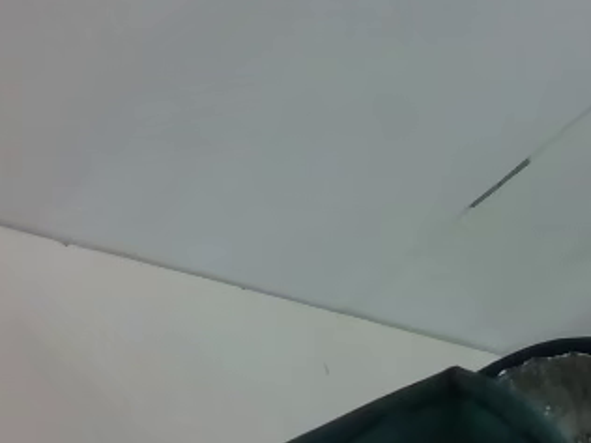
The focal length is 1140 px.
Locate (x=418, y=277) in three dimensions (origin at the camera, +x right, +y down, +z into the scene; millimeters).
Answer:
(76, 35, 704)

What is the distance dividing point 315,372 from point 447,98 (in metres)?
0.172

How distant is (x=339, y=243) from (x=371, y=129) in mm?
100

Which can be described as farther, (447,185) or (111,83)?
(447,185)

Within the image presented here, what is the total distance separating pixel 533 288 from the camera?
814 millimetres

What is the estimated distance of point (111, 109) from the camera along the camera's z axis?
439 mm

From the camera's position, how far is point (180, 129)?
468mm

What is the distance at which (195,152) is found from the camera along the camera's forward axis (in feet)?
1.597

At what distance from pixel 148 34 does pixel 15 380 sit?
13.2 centimetres

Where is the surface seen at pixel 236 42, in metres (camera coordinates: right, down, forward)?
(-0.022, -0.068, 0.439)

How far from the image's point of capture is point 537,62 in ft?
1.801

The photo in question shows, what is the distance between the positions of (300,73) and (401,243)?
0.663ft

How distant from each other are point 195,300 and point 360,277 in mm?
135

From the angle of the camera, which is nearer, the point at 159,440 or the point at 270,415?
the point at 159,440

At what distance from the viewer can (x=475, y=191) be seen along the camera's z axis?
638 millimetres

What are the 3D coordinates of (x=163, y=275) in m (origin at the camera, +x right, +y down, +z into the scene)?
(-0.063, 0.026, 0.551)

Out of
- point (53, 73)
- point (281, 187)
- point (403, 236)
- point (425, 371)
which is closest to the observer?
point (53, 73)

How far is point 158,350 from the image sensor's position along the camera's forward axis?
50.3 centimetres

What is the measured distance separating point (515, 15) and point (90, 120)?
19.6 centimetres

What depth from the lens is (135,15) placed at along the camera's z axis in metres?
0.403

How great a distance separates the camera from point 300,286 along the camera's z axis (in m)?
0.639

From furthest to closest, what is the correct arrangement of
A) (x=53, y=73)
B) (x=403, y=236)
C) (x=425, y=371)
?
(x=425, y=371), (x=403, y=236), (x=53, y=73)
